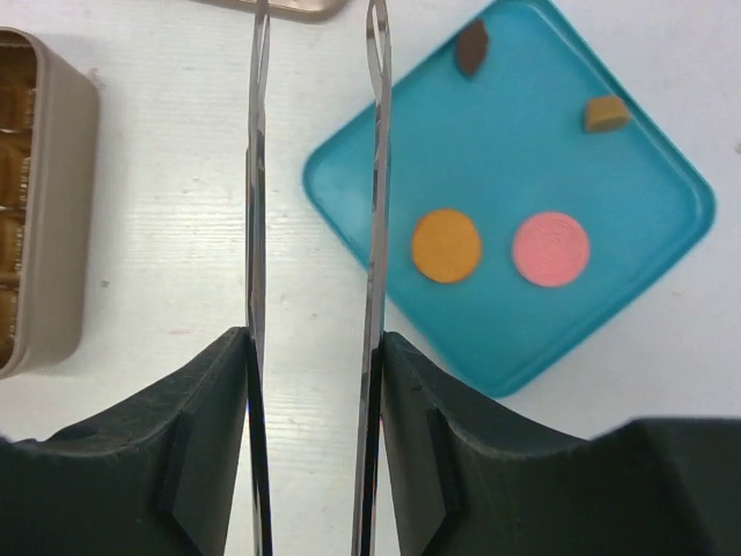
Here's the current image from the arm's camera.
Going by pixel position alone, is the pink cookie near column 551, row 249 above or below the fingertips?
Above.
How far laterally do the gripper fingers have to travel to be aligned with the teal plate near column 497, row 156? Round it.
Right: 11 cm.
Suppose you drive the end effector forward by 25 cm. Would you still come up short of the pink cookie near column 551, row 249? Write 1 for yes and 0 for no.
0
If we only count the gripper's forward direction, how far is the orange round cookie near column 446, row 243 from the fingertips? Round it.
12 cm.
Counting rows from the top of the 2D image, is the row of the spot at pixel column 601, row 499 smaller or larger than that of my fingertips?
Larger.
